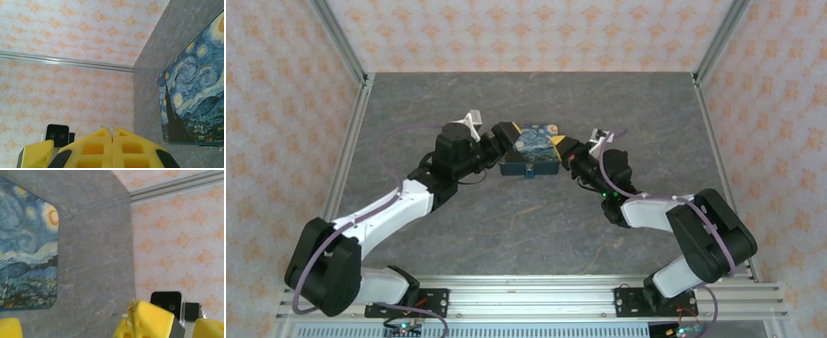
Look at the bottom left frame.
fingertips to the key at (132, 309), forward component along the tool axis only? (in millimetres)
76 mm
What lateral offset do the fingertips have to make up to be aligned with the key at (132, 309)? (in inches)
Right by 0.8 in
